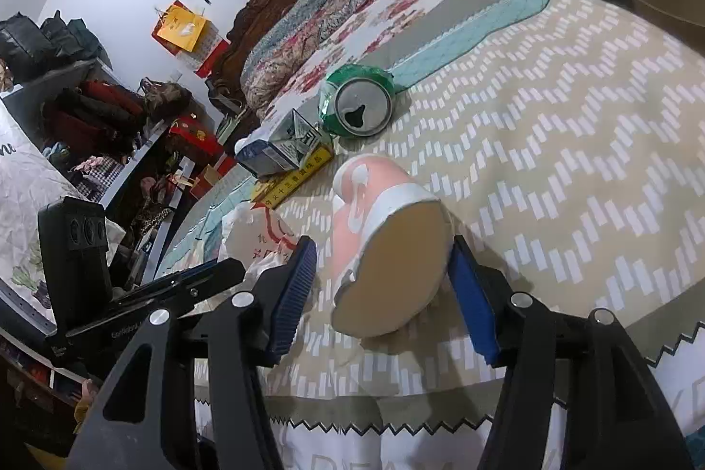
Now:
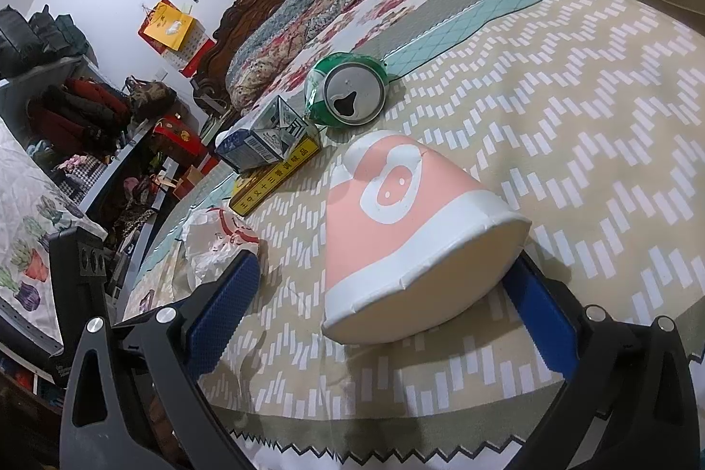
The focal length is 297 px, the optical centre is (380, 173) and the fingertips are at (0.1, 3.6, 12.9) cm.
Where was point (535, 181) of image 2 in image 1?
[519, 193]
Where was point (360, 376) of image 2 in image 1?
[362, 360]
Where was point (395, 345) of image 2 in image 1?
[393, 334]
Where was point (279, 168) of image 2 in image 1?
[295, 175]
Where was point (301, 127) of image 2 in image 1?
[315, 137]
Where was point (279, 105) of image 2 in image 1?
[294, 118]
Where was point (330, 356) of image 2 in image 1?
[339, 343]
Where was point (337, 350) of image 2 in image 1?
[345, 338]
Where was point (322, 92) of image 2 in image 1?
[334, 105]
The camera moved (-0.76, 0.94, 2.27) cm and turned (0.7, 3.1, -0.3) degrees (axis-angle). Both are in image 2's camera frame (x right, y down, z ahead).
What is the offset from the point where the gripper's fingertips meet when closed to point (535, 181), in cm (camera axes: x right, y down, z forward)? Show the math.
Match in image 1: (519, 193)
Lens distortion: too large to triangulate
Depth ~ 12.7 cm
Right of the camera ~ 7.4 cm
Down from the camera ~ 0.4 cm
Offset = (right, down, depth) - fingertips = (7.4, 0.4, 12.7) - (0.1, 3.6, 12.9) = (7.3, -3.2, -0.2) cm
Between the fingers? no
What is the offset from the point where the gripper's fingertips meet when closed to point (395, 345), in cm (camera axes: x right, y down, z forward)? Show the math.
Match in image 1: (393, 334)
Lens distortion: large, but it has little effect on this depth
Corrected for the turn = (393, 334) rotated by (-0.7, -3.1, 0.3) degrees = (376, 339)
Parallax in x = 376 - 395 = -19 px
Pixels from centre = 376 - 380 = -4 px
Depth = (focal length * move right - pixels from centre * move ahead) / parallax = (297 * (-0.76) - (-4) * 2.27) / (-19) = (-225.72 - (-9.08)) / (-19) = -216.64 / (-19) = 11.4 cm
Right of the camera ~ 0.6 cm
Down from the camera ~ 7.6 cm
Offset = (right, down, depth) - fingertips = (0.6, 7.6, 11.4) - (0.1, 3.6, 12.9) = (0.5, 4.0, -1.5) cm
Between the fingers? no
